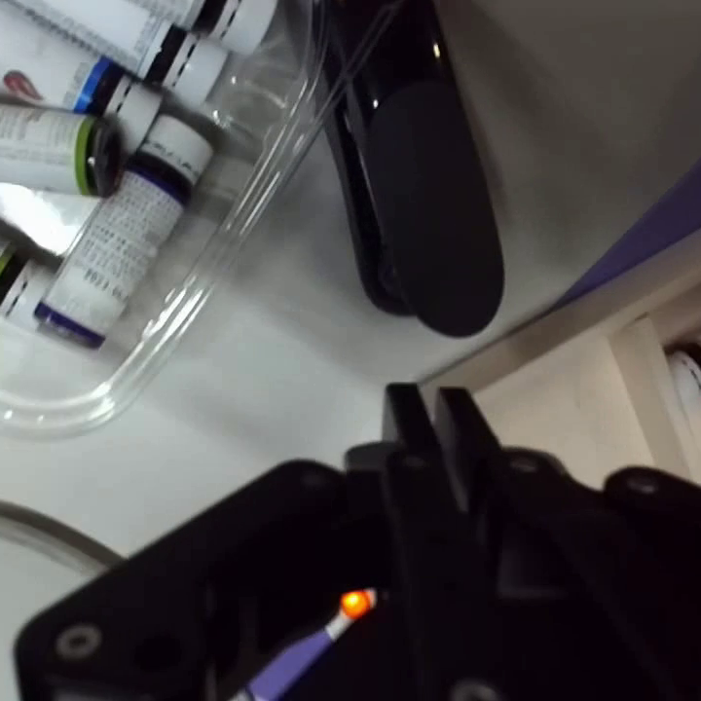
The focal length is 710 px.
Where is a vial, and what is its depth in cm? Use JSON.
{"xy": [129, 227], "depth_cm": 22.7}
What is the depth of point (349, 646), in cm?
8.7
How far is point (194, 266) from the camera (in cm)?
26.3
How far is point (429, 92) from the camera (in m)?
0.203
